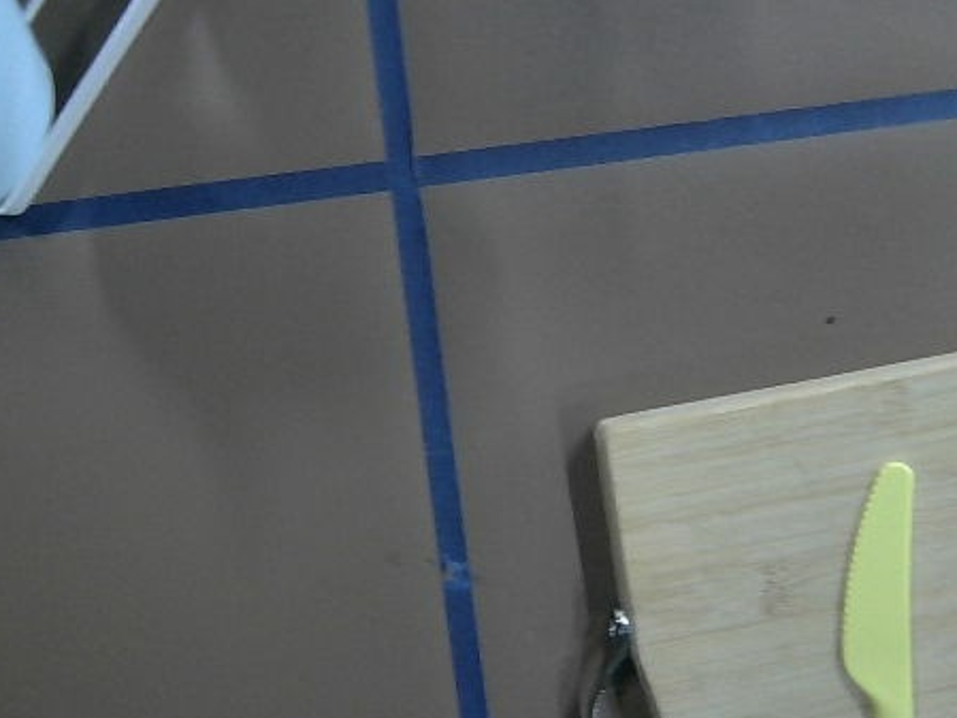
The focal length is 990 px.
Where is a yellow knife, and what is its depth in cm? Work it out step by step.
Position in the image: (877, 616)
Endpoints: (842, 651), (911, 648)
Size in the image = √((911 - 842)² + (651 - 648)²) = 69 px
Real size ≈ 2.3 cm
Distance = focal length × real size / size in the image = 990 × 2.3 / 69 = 33.0 cm
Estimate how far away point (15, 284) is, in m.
0.317
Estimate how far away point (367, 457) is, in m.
0.329
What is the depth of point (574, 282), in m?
0.330
